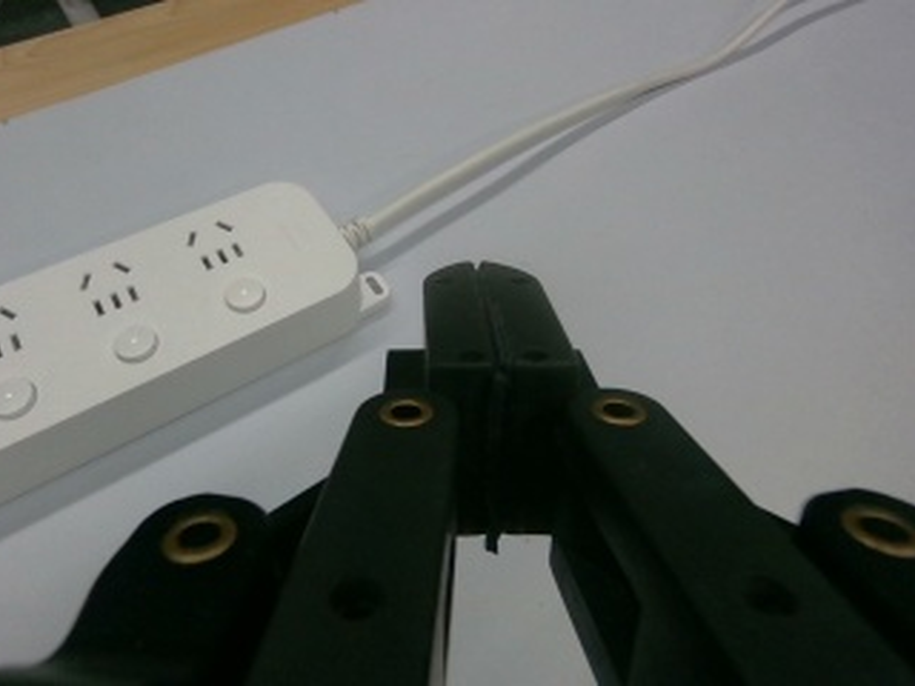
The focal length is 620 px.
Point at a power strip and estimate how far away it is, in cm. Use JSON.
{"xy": [21, 378], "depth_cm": 20.7}
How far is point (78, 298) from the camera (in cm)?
22.7
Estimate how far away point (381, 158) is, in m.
0.32
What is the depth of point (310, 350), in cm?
25.1
